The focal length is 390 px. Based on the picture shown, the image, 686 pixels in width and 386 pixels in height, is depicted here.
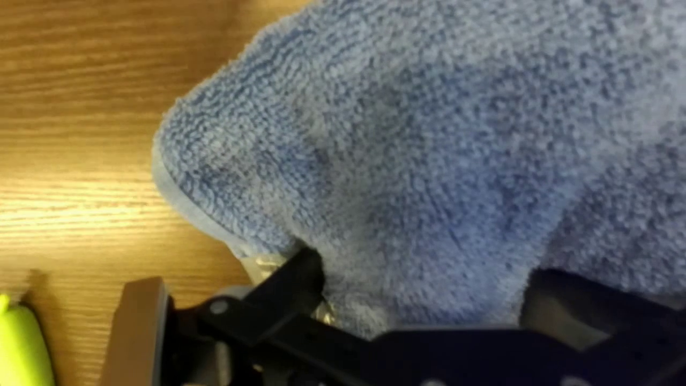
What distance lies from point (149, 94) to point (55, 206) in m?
0.075

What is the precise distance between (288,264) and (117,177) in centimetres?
8.6

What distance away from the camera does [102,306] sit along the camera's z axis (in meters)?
0.188

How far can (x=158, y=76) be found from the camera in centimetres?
14.2

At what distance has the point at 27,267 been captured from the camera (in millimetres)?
190

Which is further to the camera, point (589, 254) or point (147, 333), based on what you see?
point (589, 254)

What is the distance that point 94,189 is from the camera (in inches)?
6.52

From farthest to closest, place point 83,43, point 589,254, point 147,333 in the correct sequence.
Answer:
1. point 83,43
2. point 589,254
3. point 147,333

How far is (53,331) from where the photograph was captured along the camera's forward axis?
0.662 feet

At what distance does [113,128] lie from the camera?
0.503 feet

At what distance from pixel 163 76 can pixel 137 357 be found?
3.90 inches

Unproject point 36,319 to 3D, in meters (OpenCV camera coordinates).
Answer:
(-0.156, 0.064, 0.201)

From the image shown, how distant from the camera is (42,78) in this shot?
0.502ft

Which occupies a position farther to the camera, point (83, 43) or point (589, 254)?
point (83, 43)

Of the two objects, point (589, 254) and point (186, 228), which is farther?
point (186, 228)

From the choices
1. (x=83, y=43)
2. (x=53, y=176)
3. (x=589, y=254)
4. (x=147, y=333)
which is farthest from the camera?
(x=53, y=176)

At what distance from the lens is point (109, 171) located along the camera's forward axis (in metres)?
0.161

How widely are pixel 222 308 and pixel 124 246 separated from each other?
3.76 inches

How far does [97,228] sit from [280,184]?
0.321 ft

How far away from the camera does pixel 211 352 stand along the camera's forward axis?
0.091 m

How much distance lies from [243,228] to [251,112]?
0.134 ft

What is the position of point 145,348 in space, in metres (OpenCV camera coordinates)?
(-0.042, 0.033, 0.085)

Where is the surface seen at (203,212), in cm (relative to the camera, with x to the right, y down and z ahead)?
(-4.8, 0.6, 13.5)
